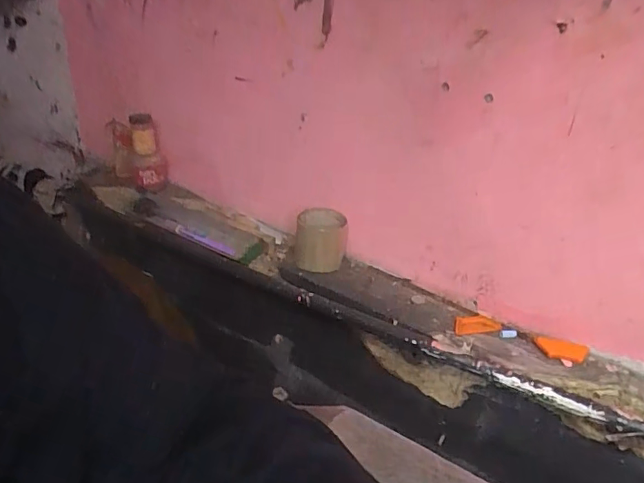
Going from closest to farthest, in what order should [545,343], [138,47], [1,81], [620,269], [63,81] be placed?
[620,269], [545,343], [138,47], [63,81], [1,81]

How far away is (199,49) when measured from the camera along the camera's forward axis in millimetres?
1036

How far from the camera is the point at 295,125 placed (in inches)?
37.64

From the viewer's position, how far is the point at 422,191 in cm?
85.9

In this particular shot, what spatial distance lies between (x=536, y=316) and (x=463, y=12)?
45.0 centimetres

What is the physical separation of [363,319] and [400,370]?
0.11m

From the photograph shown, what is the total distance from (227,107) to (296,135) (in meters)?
0.20

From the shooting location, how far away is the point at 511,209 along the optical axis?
2.368 feet

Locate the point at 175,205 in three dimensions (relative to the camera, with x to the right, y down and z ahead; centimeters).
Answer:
(-34.6, -8.5, 114.2)

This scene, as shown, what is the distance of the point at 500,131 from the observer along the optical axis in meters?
0.70

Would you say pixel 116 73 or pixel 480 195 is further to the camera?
pixel 116 73

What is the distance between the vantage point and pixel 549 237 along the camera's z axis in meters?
0.69

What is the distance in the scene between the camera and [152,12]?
1.07 m

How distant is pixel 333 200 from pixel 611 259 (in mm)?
565

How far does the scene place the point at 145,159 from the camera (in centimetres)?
118.8

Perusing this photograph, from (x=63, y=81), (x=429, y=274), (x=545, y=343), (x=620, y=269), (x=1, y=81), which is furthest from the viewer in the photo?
(x=1, y=81)

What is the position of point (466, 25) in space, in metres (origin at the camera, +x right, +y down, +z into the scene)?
(0.190, -0.284, 0.636)

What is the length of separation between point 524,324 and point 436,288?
0.15m

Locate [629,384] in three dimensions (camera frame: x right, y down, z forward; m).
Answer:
(0.420, 0.196, 0.662)

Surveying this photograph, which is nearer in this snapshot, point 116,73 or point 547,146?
point 547,146

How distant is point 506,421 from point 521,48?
0.51 m

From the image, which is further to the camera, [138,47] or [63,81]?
[63,81]

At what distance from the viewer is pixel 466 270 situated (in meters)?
0.79
